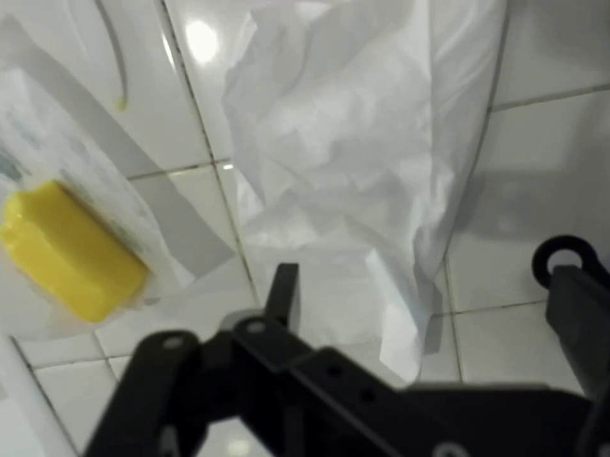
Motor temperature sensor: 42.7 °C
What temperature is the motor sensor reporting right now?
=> 42.7 °C
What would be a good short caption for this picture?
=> Gripper above crumpled white sheet on tiles
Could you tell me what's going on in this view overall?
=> A black gripper reaches in over a white tiled surface with a crumpled white sheet lying in the middle. On the left, a yellow block-shaped item rests on or in a pale wrapper, and a small black ring shape is visible on the right.
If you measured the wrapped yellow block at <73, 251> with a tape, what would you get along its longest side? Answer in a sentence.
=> It measures roughly 77 mm.
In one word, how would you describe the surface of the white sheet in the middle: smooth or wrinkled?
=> Wrinkled
